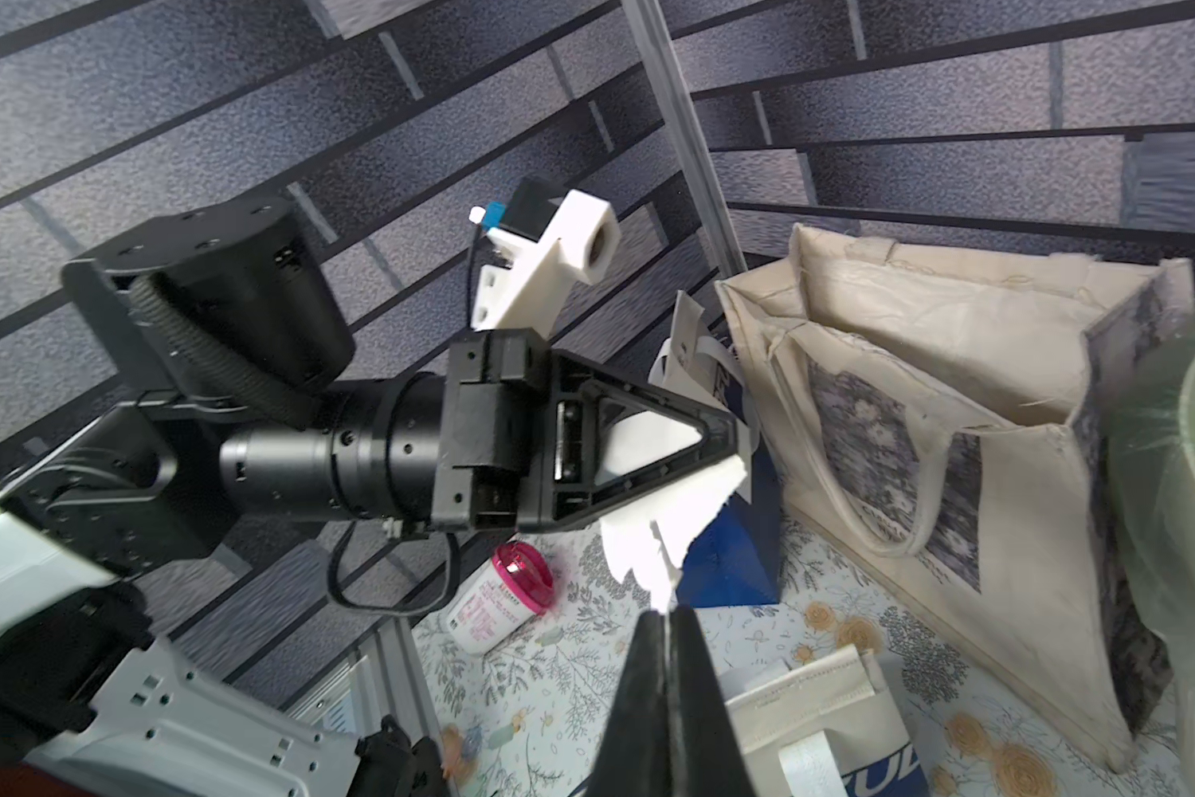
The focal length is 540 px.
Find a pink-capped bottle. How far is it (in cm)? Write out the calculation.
Location: (496, 600)
Edges: (474, 573), (523, 623)
Span in pixels = √((523 − 474)² + (623 − 573)²) = 70 px
Physical span ≈ 8.2 cm
Distance = focal length × physical span ÷ span in pixels = 540 × 8.2 ÷ 70 = 63.3 cm
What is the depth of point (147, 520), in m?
0.213
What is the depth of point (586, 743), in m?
0.538
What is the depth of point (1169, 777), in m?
0.371
